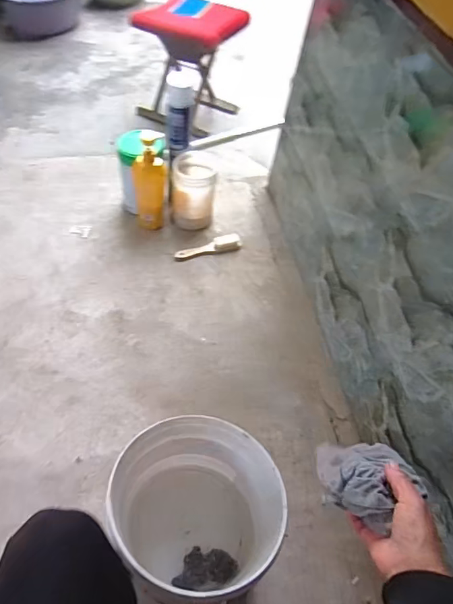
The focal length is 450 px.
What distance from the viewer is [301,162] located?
4.002 ft

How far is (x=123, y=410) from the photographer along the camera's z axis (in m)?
0.959

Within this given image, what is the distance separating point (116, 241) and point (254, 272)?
0.397m

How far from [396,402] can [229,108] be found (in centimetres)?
134.3

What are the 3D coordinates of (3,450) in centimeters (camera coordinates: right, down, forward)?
(-47.3, 31.6, 85.0)

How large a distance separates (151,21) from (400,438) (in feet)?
4.754

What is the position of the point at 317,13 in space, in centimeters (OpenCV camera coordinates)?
(17.2, -59.9, 108.8)

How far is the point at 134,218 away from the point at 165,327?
407mm

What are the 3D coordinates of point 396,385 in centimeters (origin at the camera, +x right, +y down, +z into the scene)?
(29.3, 15.8, 86.2)

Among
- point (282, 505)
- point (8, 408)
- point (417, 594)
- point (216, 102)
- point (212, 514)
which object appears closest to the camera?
point (417, 594)

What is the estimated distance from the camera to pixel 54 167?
57.85 inches

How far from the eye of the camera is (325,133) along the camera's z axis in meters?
1.087

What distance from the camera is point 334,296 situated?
109.4 centimetres

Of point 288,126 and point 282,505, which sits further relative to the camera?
point 288,126

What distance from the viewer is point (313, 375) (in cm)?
108.5

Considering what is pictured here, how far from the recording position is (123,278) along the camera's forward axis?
119.7 cm

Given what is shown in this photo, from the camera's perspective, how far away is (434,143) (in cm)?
75.8

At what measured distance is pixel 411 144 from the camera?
0.807m

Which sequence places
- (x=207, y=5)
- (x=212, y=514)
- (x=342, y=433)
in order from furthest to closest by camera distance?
(x=207, y=5)
(x=342, y=433)
(x=212, y=514)

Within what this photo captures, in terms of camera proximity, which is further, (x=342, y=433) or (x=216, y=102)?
(x=216, y=102)

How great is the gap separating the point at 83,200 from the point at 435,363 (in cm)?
104.5

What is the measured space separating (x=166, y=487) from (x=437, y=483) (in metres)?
0.452

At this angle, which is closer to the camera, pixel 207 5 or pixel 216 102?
pixel 207 5
